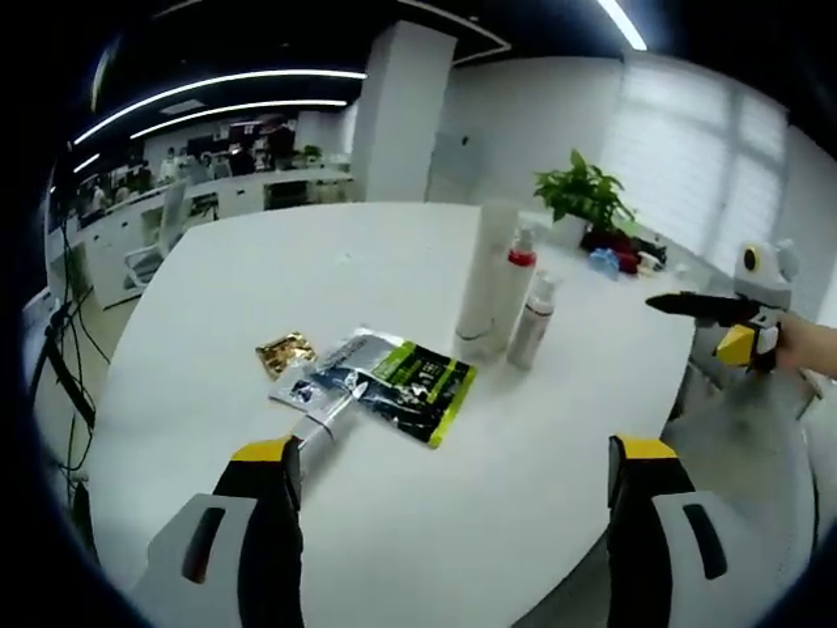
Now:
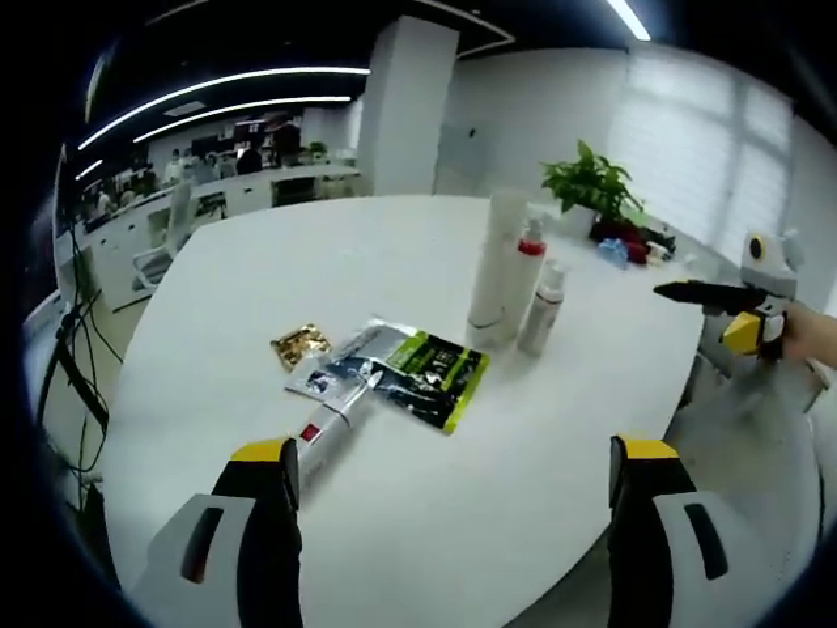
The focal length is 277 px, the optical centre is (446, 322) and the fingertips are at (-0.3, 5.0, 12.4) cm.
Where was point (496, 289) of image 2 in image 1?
[485, 300]
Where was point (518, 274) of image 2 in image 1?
[508, 284]
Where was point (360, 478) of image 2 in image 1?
[347, 488]
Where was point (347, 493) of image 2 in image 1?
[333, 504]
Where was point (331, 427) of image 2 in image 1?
[314, 439]
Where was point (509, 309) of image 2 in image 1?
[499, 320]
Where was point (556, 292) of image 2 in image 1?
[546, 304]
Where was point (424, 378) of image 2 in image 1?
[410, 390]
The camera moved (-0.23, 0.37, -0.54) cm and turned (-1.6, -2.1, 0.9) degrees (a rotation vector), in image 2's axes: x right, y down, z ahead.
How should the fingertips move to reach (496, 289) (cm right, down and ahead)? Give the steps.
Match in image 1: (485, 300)
Lens distortion: small
Corrected for the turn = (485, 300) rotated by (1.6, 2.1, -0.9) degrees = (495, 291)
Disparity in y = 291 - 289 = 2 px, too small to triangulate
Estimated depth ≈ 29.5 cm
Right of the camera = (x - centre x) × depth / focal length = (496 - 446) × 29.5 / 277 = 5.3 cm
Down from the camera = (y - centre y) × depth / focal length = (289 - 322) × 29.5 / 277 = -3.5 cm
Offset = (right, down, depth) - fingertips = (5.3, -3.5, 29.5) - (-0.3, 5.0, 12.4) = (5.6, -8.5, 17.1) cm
Between the fingers? no
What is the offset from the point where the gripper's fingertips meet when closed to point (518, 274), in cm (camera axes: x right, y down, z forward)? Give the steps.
Match in image 1: (508, 284)
Lens distortion: small
Corrected for the turn = (508, 284) rotated by (1.6, 2.1, -0.9) degrees = (518, 275)
Disparity in y = 275 - 274 = 1 px, too small to triangulate
Estimated depth ≈ 31.3 cm
Right of the camera ≈ 8.5 cm
Down from the camera ≈ -5.6 cm
Offset = (right, down, depth) - fingertips = (8.5, -5.6, 31.3) - (-0.3, 5.0, 12.4) = (8.8, -10.6, 18.9) cm
Between the fingers? no
